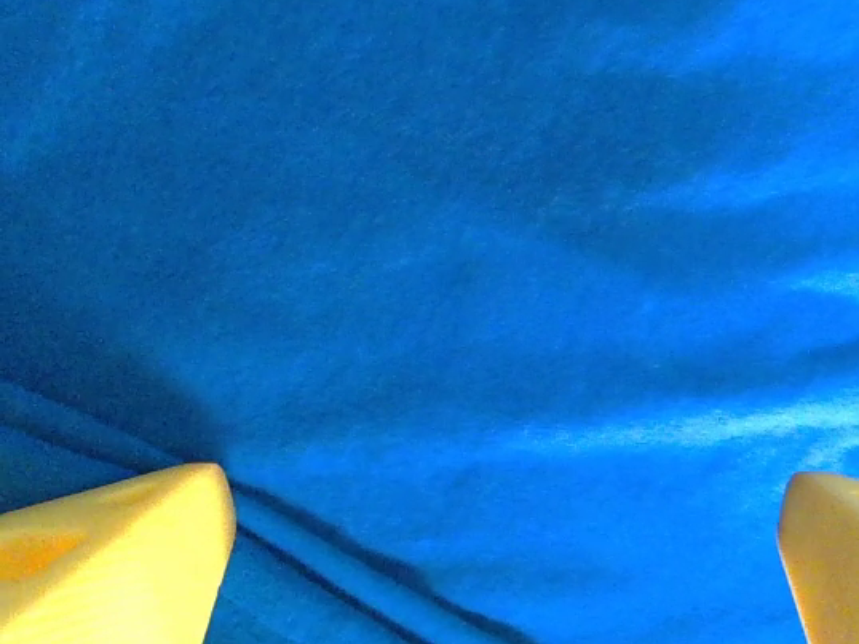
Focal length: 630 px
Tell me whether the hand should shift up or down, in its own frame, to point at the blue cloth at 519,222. up
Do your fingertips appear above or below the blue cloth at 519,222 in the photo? below
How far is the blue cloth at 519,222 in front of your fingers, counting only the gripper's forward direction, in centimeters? 2.9
